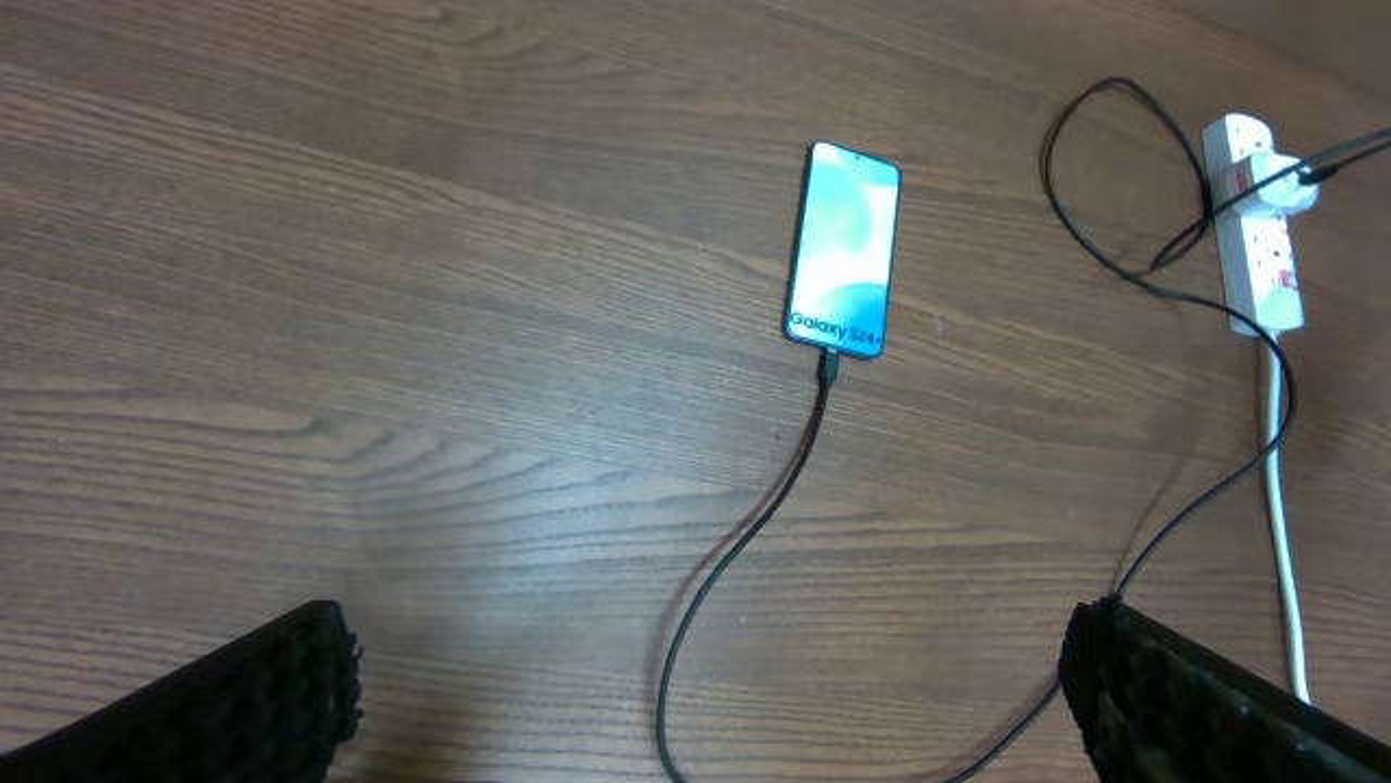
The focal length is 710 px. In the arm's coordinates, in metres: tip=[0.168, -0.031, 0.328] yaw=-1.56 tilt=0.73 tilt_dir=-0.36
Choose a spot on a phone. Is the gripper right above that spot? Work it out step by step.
Phone: pixel (837, 294)
Spot straight below the gripper: (511, 566)
Error right in the picture ~ 0.212 m
Error up in the picture ~ 0.189 m
Picture right, in the arm's axes = (cos(yaw), sin(yaw)) = (cos(-1.56), sin(-1.56)) = (0.011, -1.000)
Picture up, in the arm's axes = (-sin(yaw), cos(yaw)) = (1.000, 0.011)
Move = error right * picture right + error up * picture up = 0.212 * (0.011, -1.000) + 0.189 * (1.000, 0.011) = (0.191, -0.210) m
New position = tip + move = (0.168, -0.031) + (0.191, -0.210) = (0.359, -0.241) m
Distance to move = sqrt(0.191**2 + (-0.210)**2) = 0.284 m
Lined up (within 0.02 m)? 0.284 >= 0.02, so no
